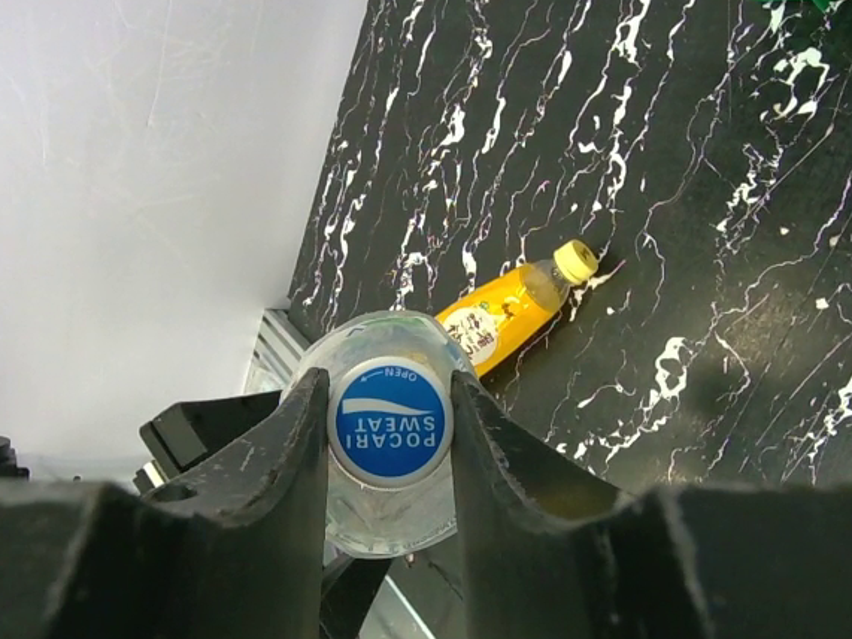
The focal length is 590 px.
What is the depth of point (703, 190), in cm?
39.2
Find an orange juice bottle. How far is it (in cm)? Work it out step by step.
Position in the image: (491, 321)
Opposite edges: (505, 273), (544, 325)
Apparent span = sqrt((544 - 505)^2 + (325 - 273)^2) = 65 px
Real span ≈ 5.0 cm
Depth = focal length * real span / apparent span = 590 * 5.0 / 65 = 45.4 cm
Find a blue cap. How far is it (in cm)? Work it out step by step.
Position in the image: (388, 415)
Opposite edges: (390, 357), (390, 487)
Apparent span = 487 - 357 = 130 px
Real span ≈ 2.9 cm
Depth = focal length * real span / apparent span = 590 * 2.9 / 130 = 13.2 cm
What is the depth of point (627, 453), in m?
0.42
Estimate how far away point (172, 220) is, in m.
0.76
